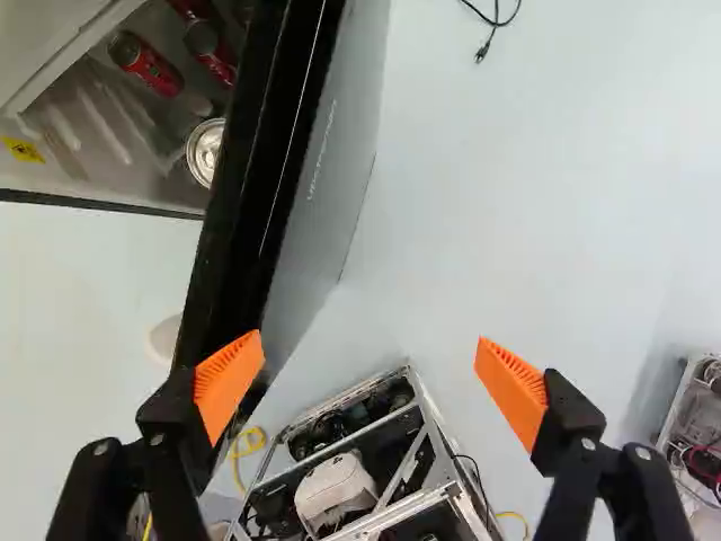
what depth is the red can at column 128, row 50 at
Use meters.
0.384 m
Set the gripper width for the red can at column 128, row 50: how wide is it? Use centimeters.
5.2 cm
